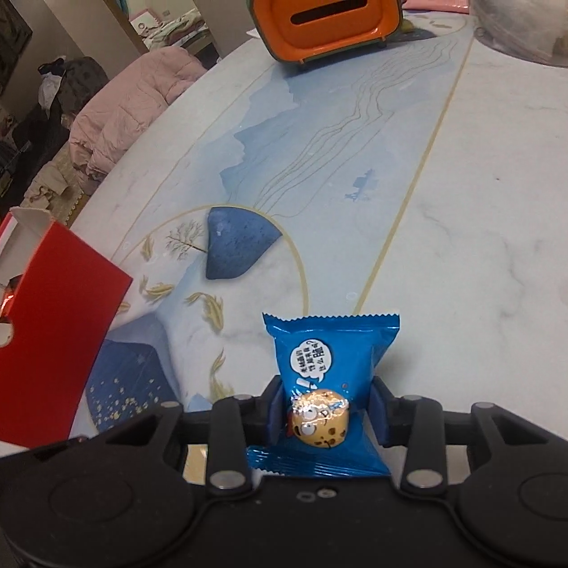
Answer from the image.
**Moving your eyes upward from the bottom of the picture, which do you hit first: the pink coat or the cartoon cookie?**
the cartoon cookie

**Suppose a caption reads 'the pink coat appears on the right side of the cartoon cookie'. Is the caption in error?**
yes

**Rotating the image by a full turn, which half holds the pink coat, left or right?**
left

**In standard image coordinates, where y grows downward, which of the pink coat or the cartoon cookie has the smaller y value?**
the pink coat

